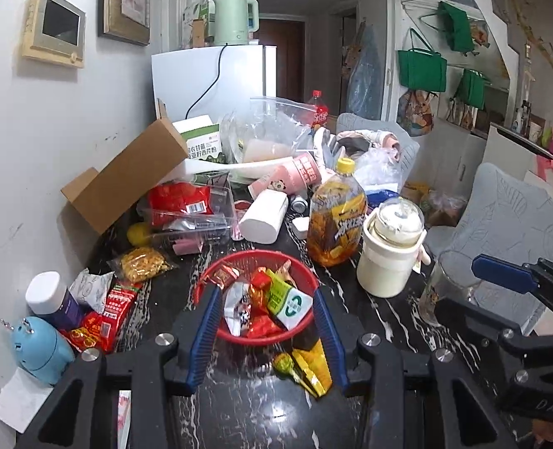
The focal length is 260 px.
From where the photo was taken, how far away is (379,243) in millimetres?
343

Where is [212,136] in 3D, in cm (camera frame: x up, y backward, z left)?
(26.1, -70.8, 18.6)

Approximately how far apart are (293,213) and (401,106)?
1758mm

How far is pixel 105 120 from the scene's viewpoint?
581 millimetres

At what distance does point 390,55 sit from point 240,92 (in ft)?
4.669

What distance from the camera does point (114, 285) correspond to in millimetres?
403

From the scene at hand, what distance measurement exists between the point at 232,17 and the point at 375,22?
5.208 feet

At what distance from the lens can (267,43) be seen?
3147 mm

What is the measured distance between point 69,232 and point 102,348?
0.904 ft

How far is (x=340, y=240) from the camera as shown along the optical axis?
0.445m

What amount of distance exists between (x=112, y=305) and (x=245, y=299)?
0.821ft

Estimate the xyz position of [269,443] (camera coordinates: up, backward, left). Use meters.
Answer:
(-0.259, -0.219, 0.004)

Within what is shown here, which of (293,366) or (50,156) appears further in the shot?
(50,156)

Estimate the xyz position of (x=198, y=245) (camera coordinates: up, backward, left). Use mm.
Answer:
(-44, -506, 158)

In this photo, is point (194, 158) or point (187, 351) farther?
point (194, 158)

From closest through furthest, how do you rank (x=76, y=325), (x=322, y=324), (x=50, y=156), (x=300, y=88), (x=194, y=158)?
(x=322, y=324), (x=76, y=325), (x=50, y=156), (x=194, y=158), (x=300, y=88)

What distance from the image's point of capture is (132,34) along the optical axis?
2.027ft

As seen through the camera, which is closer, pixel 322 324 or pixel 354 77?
pixel 322 324

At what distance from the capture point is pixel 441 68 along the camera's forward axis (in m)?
1.429

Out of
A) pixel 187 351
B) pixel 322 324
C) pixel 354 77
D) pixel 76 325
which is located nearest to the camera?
pixel 187 351

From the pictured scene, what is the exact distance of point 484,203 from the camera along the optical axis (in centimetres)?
55.8

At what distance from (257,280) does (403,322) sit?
0.255 metres

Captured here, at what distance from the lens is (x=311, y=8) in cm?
252.3
